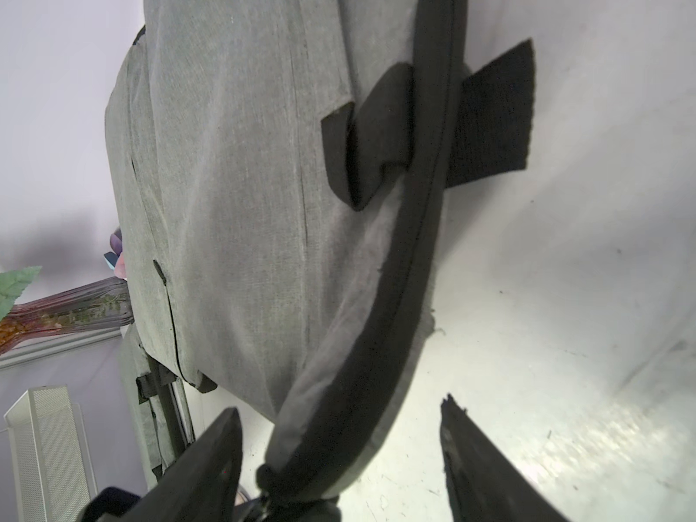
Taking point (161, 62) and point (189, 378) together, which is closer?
point (161, 62)

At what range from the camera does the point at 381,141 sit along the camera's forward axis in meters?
0.105

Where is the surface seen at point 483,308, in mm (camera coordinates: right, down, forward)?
(64, 21, 142)

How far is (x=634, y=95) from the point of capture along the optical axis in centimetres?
10.0

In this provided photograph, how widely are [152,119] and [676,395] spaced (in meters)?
0.393

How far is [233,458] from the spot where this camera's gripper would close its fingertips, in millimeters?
34

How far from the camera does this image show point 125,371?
0.636m

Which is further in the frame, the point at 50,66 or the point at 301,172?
the point at 50,66

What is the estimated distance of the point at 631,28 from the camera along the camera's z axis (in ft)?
0.320

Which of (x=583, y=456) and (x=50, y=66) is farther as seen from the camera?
(x=50, y=66)

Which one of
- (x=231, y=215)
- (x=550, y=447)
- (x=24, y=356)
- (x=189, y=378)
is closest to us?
(x=550, y=447)

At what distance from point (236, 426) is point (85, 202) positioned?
0.697 m

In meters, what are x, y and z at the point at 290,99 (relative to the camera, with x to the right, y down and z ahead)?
(-0.029, -0.075, 0.144)

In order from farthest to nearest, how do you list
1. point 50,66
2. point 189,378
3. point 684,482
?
point 50,66
point 189,378
point 684,482

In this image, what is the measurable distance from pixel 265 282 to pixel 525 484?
0.151 metres

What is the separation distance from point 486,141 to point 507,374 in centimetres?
9.8

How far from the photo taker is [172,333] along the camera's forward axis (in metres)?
0.355

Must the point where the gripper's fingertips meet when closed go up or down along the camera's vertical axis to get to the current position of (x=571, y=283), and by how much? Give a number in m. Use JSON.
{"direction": "up", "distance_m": 0.041}

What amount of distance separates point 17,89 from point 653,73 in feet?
2.213

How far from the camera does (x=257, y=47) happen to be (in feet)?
0.504

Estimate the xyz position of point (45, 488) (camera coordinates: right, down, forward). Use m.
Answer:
(-0.553, 0.388, 0.516)

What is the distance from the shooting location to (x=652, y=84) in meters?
0.097

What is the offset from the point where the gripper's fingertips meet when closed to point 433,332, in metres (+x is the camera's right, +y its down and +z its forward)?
(0.049, -0.013, 0.066)

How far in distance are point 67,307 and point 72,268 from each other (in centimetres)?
13.0

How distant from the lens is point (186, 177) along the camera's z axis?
24.5cm

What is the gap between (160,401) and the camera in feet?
1.648

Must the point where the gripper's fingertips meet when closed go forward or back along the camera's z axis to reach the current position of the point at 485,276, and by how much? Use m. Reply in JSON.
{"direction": "forward", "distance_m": 0.044}
